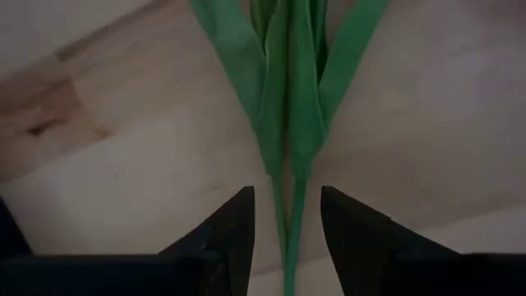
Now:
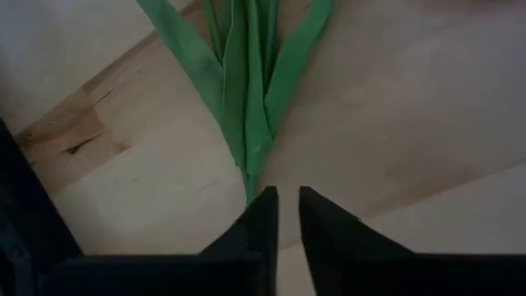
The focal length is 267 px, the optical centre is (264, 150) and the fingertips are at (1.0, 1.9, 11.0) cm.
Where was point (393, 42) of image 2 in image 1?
[445, 47]
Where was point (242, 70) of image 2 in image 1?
[283, 57]
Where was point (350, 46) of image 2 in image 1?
[398, 45]
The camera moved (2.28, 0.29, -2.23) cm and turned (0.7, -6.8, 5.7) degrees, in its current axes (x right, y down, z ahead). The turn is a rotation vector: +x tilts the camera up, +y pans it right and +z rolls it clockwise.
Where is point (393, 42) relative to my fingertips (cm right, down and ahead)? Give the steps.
Same point in image 1: (445, 47)
Lens distortion: small
Corrected for the turn = (445, 47) rotated by (-0.7, 6.8, -5.7) degrees = (482, 21)
Shift in x = 482 - 393 = 89 px
Pixels from centre = 482 - 264 = 218 px
Depth = (focal length · move right - pixels from centre · move ahead) / shift = (267 · 2.28 - 218 · (-2.23)) / 89 = (608.76 - (-486.14)) / 89 = 1094.9 / 89 = 12.3 cm
Right of the camera = (x - centre x) · depth / focal length = (393 - 264) · 12.3 / 267 = 5.9 cm
Down from the camera = (y - centre y) · depth / focal length = (42 - 150) · 12.3 / 267 = -5.0 cm
From the fingertips = (right, down, depth) - fingertips = (5.9, -5.0, 12.3) - (1.0, 1.9, 11.0) = (4.9, -6.9, 1.3) cm
If I closed now, would that point be between the fingertips? no
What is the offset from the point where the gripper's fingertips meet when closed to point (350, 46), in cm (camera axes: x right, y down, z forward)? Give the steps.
Same point in image 1: (398, 45)
Lens distortion: small
Corrected for the turn = (398, 45) rotated by (-0.7, 6.8, -5.7) degrees = (427, 27)
Shift in x = 427 - 350 = 77 px
Pixels from centre = 427 - 264 = 163 px
Depth = (focal length · move right - pixels from centre · move ahead) / shift = (267 · 2.28 - 163 · (-2.23)) / 77 = (608.76 - (-363.49)) / 77 = 972.25 / 77 = 12.6 cm
Right of the camera = (x - centre x) · depth / focal length = (350 - 264) · 12.6 / 267 = 4.1 cm
Down from the camera = (y - centre y) · depth / focal length = (46 - 150) · 12.6 / 267 = -4.9 cm
From the fingertips = (right, down, depth) - fingertips = (4.1, -4.9, 12.6) - (1.0, 1.9, 11.0) = (3.1, -6.8, 1.6) cm
If I closed now, would that point be between the fingertips? no
